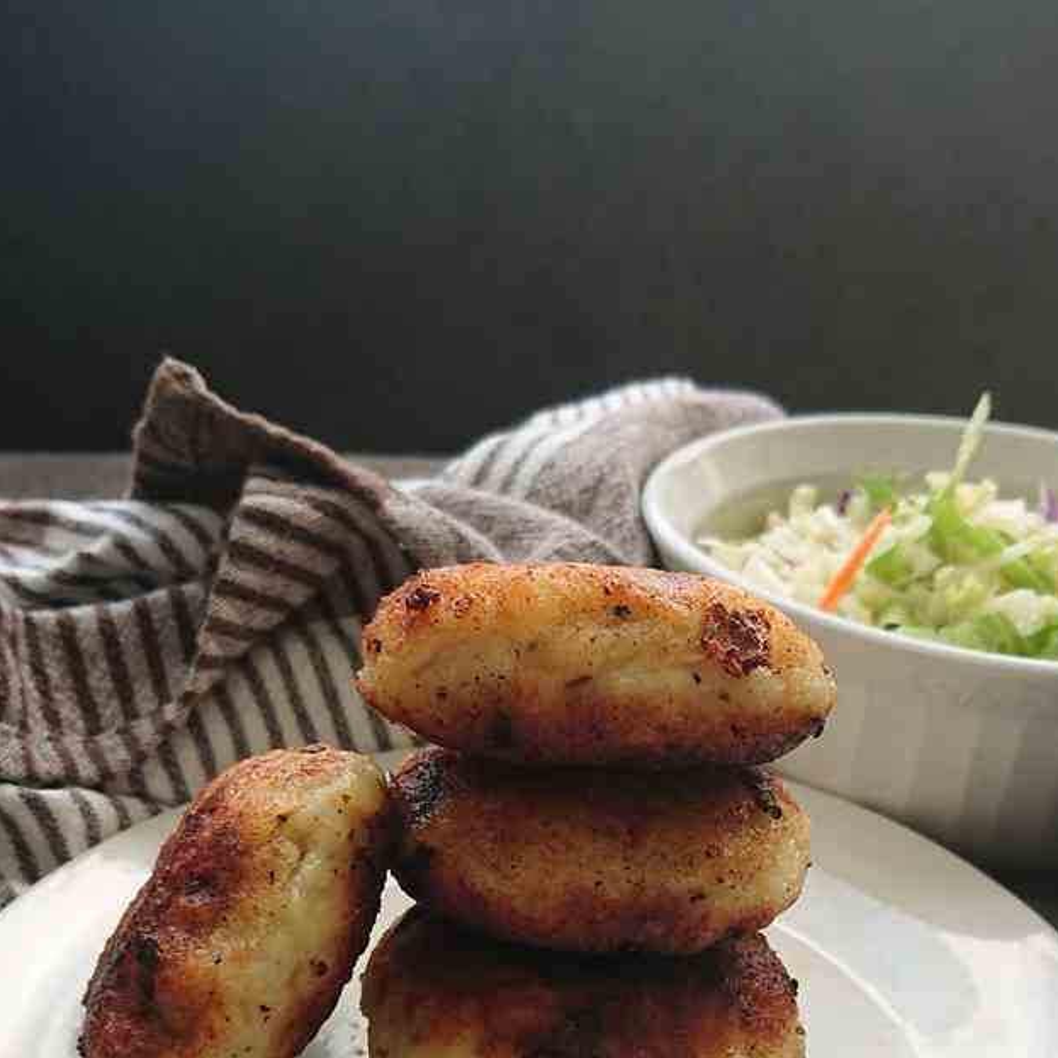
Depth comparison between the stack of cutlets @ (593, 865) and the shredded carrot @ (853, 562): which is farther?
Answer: the shredded carrot
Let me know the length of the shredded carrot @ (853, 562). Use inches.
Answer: 1.0 in
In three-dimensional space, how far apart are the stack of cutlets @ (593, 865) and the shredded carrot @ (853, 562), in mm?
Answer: 170 mm
